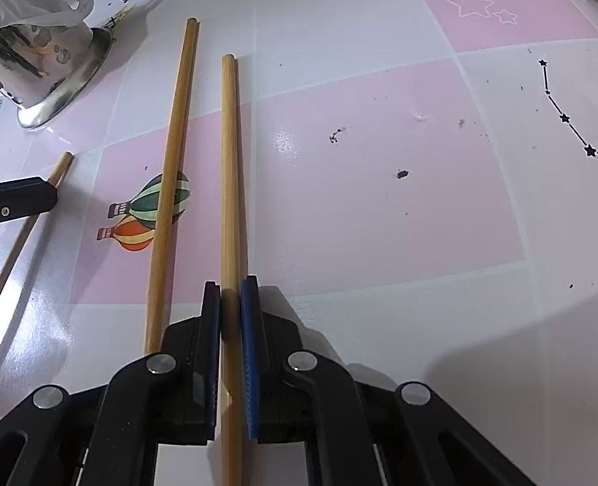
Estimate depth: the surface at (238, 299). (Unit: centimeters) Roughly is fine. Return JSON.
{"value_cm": 13}

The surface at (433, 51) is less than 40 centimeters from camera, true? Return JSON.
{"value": true}

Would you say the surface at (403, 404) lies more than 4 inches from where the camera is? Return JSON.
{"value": false}

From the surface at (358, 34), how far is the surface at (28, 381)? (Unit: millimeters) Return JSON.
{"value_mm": 251}

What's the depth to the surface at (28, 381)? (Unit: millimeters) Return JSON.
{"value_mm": 143}

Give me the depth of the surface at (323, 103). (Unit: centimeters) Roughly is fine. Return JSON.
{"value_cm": 16}

